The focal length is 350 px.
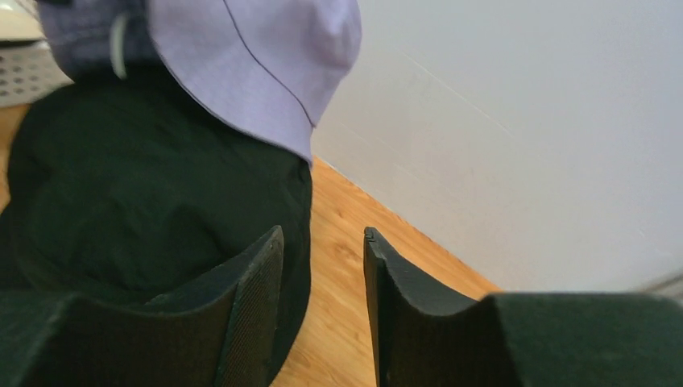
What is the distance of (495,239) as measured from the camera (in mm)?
600

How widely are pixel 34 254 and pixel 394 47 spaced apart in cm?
46.1

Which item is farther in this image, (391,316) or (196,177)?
(196,177)

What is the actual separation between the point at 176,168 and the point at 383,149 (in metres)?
0.440

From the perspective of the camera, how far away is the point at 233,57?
20.4 centimetres

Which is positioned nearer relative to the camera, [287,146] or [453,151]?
[287,146]

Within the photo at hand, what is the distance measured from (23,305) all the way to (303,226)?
188 mm

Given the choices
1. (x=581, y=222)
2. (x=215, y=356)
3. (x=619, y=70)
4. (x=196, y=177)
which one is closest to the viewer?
(x=215, y=356)

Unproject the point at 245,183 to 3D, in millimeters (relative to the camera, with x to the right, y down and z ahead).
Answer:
(-51, -4, 191)

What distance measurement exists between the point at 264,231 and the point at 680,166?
0.555m

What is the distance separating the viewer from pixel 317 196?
1.856 feet

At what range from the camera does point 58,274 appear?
0.148m

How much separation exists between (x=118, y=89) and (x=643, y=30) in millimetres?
523

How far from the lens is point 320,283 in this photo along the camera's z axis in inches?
18.16

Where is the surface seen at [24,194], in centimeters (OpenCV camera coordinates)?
(-14.7, 0.2, 16.1)

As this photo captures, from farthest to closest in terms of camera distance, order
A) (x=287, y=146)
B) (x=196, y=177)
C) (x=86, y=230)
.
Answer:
1. (x=287, y=146)
2. (x=196, y=177)
3. (x=86, y=230)

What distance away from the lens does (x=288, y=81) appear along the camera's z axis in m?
0.237

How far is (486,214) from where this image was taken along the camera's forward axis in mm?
579

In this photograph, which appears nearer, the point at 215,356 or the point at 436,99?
the point at 215,356

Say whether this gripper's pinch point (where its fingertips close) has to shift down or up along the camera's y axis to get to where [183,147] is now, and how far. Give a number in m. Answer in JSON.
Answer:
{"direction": "up", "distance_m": 0.042}

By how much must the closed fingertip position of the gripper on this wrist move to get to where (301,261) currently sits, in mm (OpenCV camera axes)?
(-17, 24, 65)

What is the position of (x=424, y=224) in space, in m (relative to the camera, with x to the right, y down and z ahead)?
(0.158, 0.060, 0.632)

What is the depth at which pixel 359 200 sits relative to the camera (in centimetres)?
61.1

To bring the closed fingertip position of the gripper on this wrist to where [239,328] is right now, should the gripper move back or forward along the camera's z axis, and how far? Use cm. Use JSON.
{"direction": "back", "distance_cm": 6.9}

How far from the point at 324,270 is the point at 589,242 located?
0.424m

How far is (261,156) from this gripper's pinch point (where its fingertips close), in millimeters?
78

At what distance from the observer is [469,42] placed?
453mm
